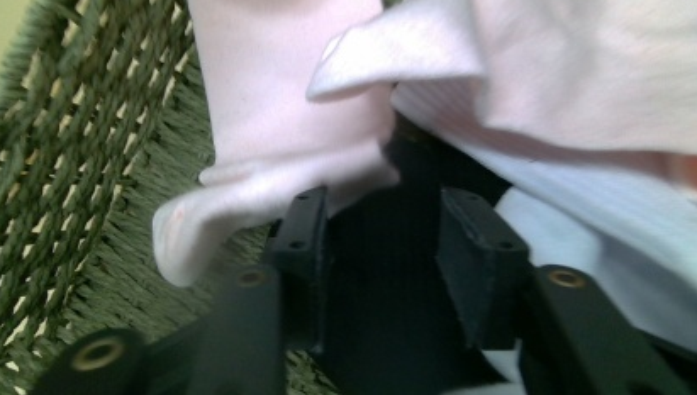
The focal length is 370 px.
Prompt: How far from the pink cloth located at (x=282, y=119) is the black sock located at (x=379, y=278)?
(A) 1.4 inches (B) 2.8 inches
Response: (B)

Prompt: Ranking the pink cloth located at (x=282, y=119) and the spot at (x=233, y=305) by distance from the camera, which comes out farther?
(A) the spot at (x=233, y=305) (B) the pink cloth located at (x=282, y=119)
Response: (B)

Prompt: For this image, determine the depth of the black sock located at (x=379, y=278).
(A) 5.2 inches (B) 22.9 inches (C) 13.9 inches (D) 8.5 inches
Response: (A)

